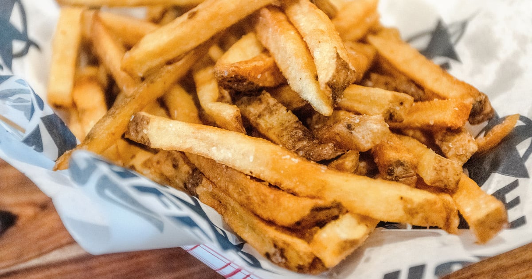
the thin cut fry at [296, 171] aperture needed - 0.011 metres
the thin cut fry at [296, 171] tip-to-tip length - 0.100 metres
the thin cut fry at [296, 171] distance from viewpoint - 0.130 metres
